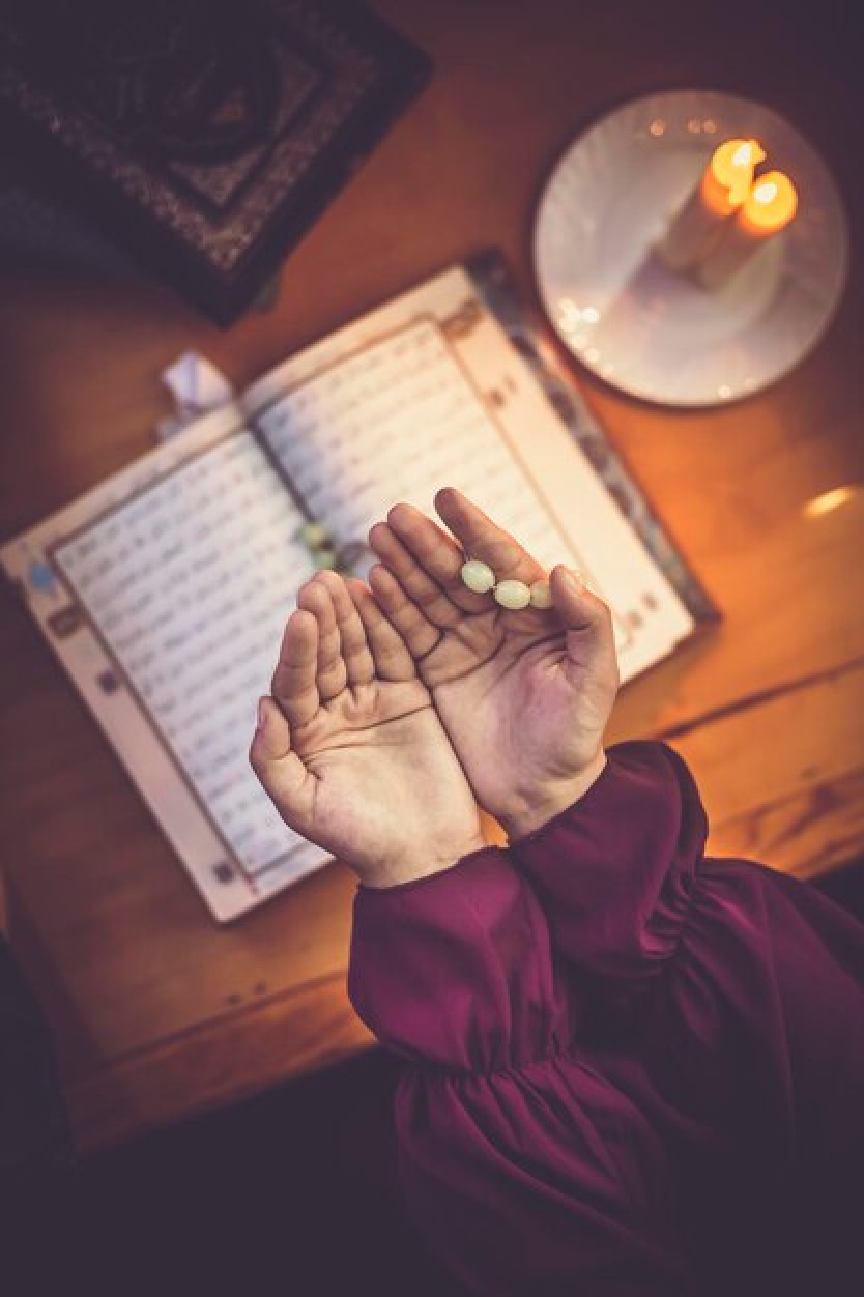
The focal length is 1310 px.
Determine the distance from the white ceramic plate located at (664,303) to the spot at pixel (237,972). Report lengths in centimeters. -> Roughly 46.7 centimetres
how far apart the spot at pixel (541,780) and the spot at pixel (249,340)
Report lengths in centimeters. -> Roughly 32.4 centimetres
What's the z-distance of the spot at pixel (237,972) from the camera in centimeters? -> Roughly 75.8 centimetres
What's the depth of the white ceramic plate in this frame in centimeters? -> Roughly 78.3 centimetres
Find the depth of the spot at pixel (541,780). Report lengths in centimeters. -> Roughly 66.6 centimetres
